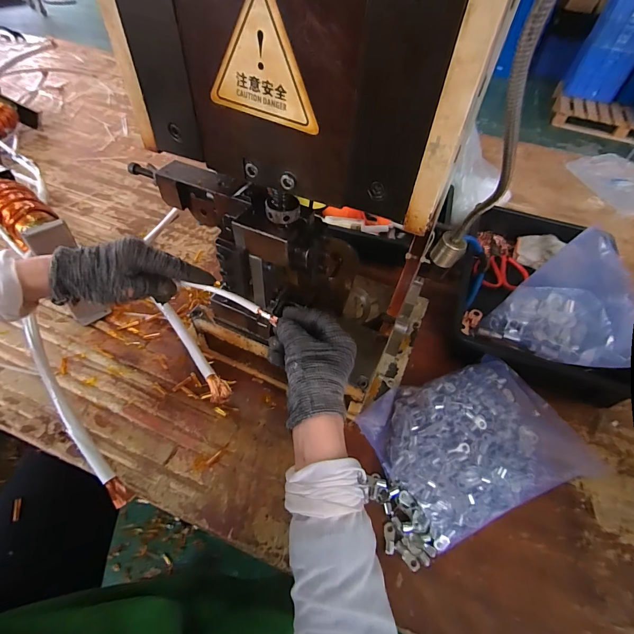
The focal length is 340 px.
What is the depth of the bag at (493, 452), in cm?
40.9
